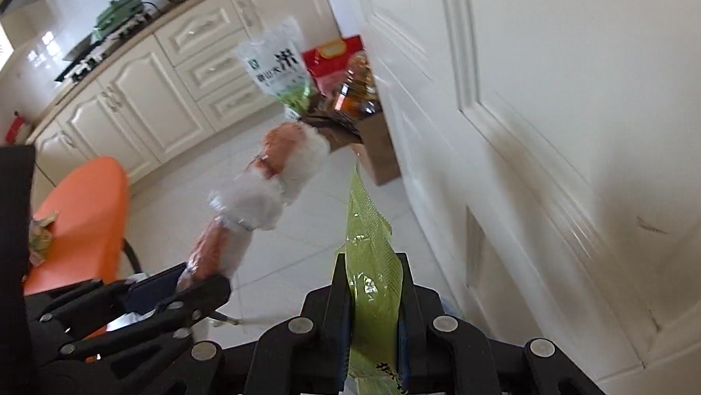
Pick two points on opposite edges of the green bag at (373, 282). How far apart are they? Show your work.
Real span: about 1.7 cm
Edges: (348, 283), (401, 281)
Apparent span = sqrt((401 - 348)^2 + (283 - 281)^2) = 53 px
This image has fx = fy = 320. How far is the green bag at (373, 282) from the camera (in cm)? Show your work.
Distance = focal length * real span / apparent span = 320 * 1.7 / 53 = 10.3 cm
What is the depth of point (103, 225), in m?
0.273
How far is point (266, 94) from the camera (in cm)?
153.9
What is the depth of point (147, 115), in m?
1.442
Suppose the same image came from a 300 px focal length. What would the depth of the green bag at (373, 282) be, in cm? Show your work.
Distance = focal length * real span / apparent span = 300 * 1.7 / 53 = 9.6 cm
